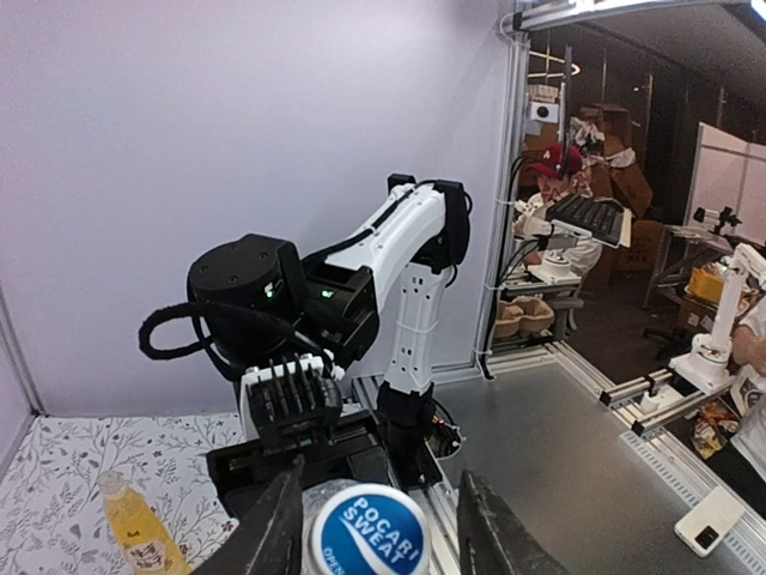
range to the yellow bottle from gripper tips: 41.3cm.
